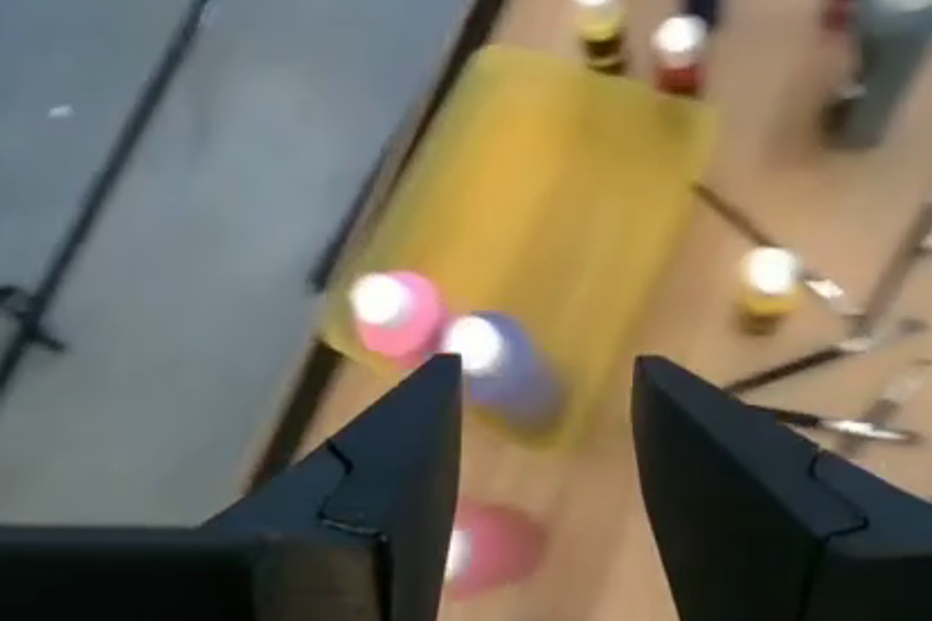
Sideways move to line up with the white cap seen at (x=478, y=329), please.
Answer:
left 1.1 centimeters
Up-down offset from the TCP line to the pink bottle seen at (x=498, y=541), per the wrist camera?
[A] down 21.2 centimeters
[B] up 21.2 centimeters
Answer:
A
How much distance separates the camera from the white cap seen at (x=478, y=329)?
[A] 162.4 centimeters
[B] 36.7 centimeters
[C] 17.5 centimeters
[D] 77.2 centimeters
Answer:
B
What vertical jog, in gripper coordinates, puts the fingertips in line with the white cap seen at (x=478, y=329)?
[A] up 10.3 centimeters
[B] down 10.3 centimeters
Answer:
B
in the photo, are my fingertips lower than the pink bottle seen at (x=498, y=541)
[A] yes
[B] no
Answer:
B
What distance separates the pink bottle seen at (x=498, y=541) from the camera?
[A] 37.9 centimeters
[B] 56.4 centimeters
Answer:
A
